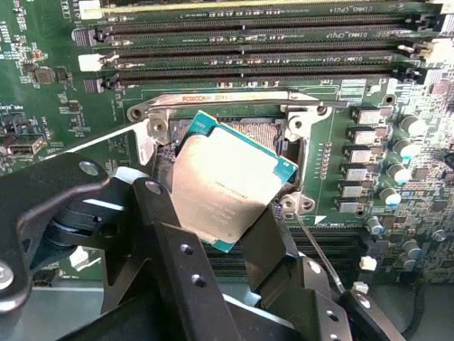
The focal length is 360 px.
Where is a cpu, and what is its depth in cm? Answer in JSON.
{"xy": [229, 181], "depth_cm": 14.3}
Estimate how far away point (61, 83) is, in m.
0.179
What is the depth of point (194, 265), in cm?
8.3
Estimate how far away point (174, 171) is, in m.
0.141
